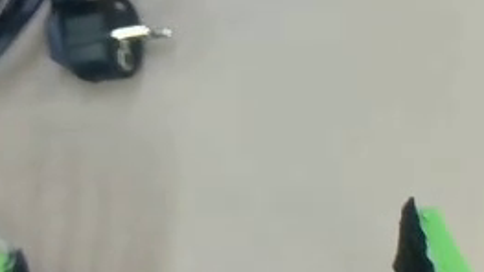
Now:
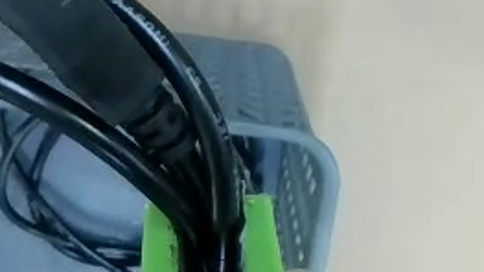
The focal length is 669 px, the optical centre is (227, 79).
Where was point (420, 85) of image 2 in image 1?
out of view
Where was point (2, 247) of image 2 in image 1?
out of view
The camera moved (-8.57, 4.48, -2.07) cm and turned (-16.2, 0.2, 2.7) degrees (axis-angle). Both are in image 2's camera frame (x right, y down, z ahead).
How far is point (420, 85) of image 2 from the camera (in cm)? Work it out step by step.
In image 1: out of view, so can't triangulate
Depth by eye ≈ 36.9 cm
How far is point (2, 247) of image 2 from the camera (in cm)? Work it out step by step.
In image 1: out of view, so can't triangulate
Depth by eye ≈ 42.1 cm
